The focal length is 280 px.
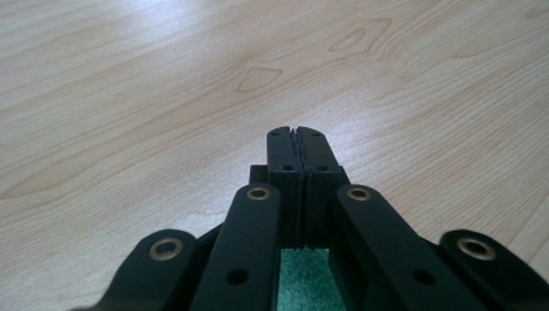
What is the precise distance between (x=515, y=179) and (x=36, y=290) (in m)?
0.246

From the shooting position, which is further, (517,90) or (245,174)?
(517,90)

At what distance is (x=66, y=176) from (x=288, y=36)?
15.2 centimetres

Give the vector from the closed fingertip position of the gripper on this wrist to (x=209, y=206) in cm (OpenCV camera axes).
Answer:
(-4.2, 2.3, 2.5)

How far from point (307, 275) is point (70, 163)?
0.127m

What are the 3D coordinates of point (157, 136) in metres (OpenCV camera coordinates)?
(-0.062, -0.010, 0.149)

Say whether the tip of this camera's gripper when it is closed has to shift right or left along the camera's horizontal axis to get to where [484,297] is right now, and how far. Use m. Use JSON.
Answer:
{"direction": "right", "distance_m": 0.028}

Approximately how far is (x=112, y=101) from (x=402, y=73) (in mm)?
179

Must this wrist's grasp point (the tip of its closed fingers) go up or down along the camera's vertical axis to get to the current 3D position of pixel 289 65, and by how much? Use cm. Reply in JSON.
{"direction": "up", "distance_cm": 5.9}

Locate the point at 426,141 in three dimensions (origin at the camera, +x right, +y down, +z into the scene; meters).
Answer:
(0.090, -0.008, 0.166)

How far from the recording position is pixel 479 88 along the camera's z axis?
18.8 cm

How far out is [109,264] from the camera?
12.2 centimetres

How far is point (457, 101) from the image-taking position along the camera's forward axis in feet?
0.595

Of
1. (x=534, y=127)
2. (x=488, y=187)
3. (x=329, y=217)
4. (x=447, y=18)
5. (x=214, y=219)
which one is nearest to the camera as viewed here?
(x=329, y=217)

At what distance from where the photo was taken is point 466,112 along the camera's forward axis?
0.179 m

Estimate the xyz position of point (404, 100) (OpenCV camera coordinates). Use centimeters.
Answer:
(8.2, -3.5, 17.7)

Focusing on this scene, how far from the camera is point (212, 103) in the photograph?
0.528 ft

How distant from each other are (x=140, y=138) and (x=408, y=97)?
16.1cm

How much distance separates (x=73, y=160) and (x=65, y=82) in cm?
5.0

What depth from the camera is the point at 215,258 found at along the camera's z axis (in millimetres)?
54

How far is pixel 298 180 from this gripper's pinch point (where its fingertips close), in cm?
2.5

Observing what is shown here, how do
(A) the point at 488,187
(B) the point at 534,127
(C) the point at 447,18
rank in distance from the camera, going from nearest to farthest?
(A) the point at 488,187 < (B) the point at 534,127 < (C) the point at 447,18

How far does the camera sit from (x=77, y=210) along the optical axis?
0.129m

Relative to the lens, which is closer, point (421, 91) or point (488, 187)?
point (488, 187)

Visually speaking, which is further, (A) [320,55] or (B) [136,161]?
(A) [320,55]

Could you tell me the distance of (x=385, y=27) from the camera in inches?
7.98

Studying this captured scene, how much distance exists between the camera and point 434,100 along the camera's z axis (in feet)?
0.589
